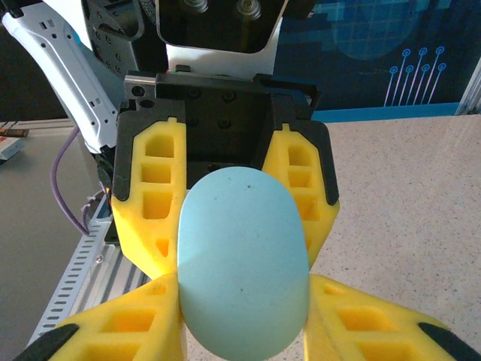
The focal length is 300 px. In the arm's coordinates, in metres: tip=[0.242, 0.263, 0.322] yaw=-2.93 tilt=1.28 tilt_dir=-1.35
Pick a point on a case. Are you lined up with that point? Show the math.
Case: at (242, 256)
Where the gripper would land if it went straight down: (245, 292)
Error right in the picture ≈ 0.000 m
Error up in the picture ≈ 0.004 m
Picture right, in the arm's axes = (cos(yaw), sin(yaw)) = (cos(-2.93), sin(-2.93)) = (-0.978, -0.210)
Picture up, in the arm's axes = (-sin(yaw), cos(yaw)) = (0.210, -0.978)
Move = error right * picture right + error up * picture up = 0.000 * (-0.978, -0.210) + 0.004 * (0.210, -0.978) = (0.001, -0.004) m
Target = tip + move = (0.242, 0.263) + (0.001, -0.004) = (0.243, 0.259) m
Length of the move = sqrt(0.001^2 + (-0.004)^2) = 0.004 m
Lined up (within 0.02 m)? 0.004 < 0.02, so yes
